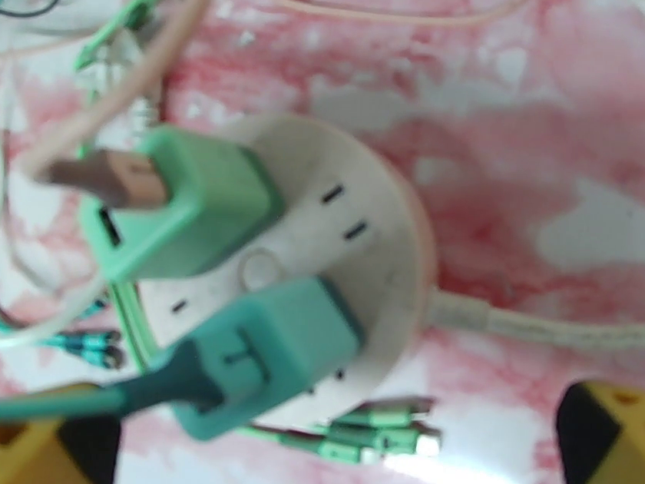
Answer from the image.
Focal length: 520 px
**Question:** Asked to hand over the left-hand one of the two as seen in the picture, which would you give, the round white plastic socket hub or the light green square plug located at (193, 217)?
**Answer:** the light green square plug

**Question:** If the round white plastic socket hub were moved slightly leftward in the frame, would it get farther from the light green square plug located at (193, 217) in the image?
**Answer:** no

